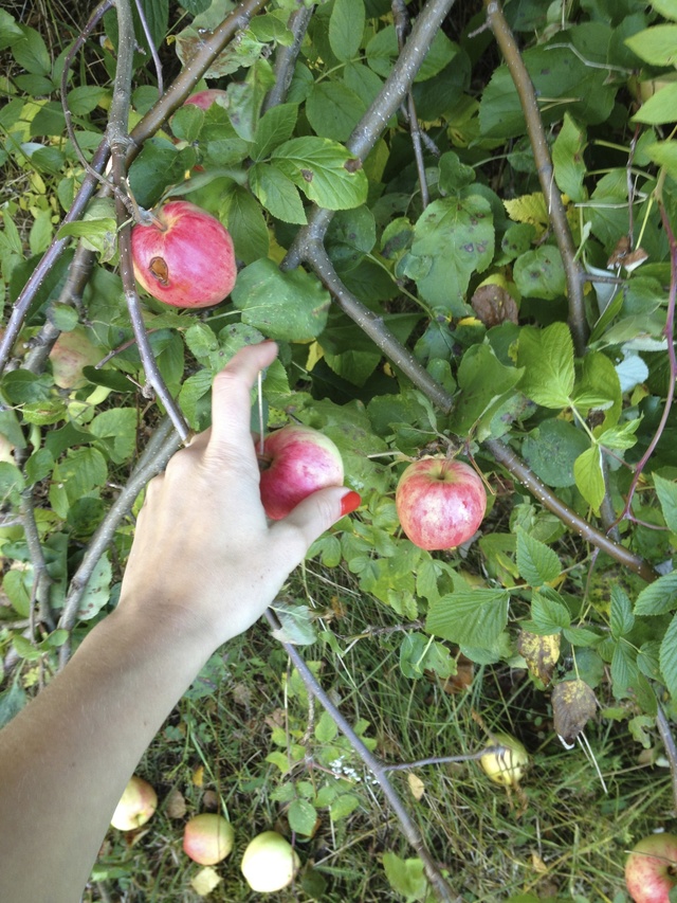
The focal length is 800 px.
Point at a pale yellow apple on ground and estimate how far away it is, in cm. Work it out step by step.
Location: (269, 863)
Edges: (262, 892), (276, 832)
Size in pixels = √((276 − 262)² + (892 − 832)²) = 62 px
True size ≈ 6.6 cm
Distance = focal length × true size / size in pixels = 800 × 6.6 / 62 = 85.2 cm
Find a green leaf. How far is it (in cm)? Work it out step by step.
Location: (451, 250)
Edges: (434, 307), (469, 195)
Size in pixels = √((469 − 434)² + (307 − 195)²) = 117 px
True size ≈ 7.8 cm
Distance = focal length × true size / size in pixels = 800 × 7.8 / 117 = 53.3 cm
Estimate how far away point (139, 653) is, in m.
0.409
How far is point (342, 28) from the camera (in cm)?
51.7
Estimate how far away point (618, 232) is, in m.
0.517
